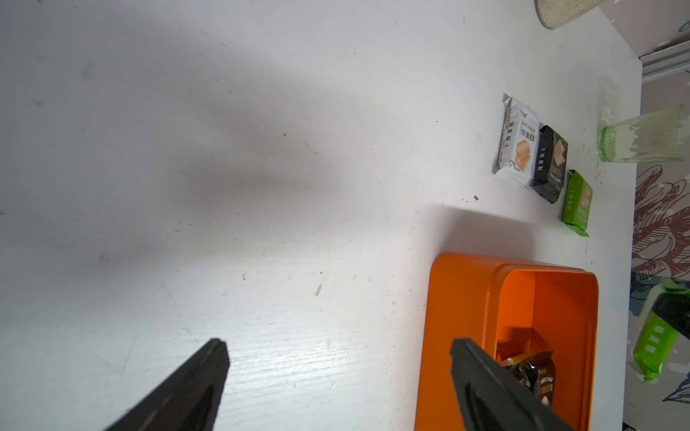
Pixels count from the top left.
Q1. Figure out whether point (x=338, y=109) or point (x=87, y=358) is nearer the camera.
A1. point (x=87, y=358)

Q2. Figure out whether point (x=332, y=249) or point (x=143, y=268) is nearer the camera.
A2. point (x=143, y=268)

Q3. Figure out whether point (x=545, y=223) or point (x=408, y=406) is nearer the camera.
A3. point (x=408, y=406)

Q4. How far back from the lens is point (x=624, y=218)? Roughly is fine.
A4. approx. 46cm

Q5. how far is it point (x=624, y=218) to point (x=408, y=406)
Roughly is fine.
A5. approx. 56cm

